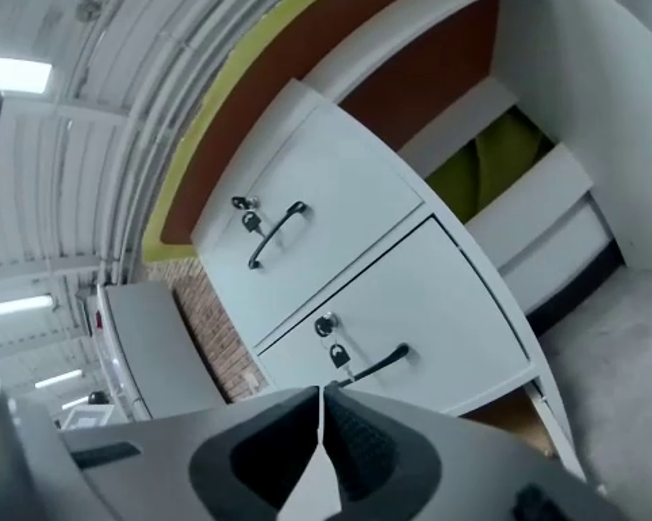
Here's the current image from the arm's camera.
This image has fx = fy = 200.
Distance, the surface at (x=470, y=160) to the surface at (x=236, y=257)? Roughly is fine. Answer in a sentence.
It's about 0.69 m.
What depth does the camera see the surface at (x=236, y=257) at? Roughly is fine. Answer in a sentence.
It's roughly 0.30 m from the lens.
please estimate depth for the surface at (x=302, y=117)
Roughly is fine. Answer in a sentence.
Its depth is about 0.24 m.
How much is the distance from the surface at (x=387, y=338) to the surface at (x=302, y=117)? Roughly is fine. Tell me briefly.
Estimated: 0.28 m.
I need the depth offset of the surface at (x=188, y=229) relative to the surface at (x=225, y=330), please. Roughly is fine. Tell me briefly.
Looks like -0.85 m.
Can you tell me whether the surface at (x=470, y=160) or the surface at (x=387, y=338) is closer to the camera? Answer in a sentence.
It's the surface at (x=387, y=338).
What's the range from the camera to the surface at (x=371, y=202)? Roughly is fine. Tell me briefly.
Around 0.20 m.
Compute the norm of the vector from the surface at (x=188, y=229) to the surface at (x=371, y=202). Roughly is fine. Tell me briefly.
Close to 0.34 m.
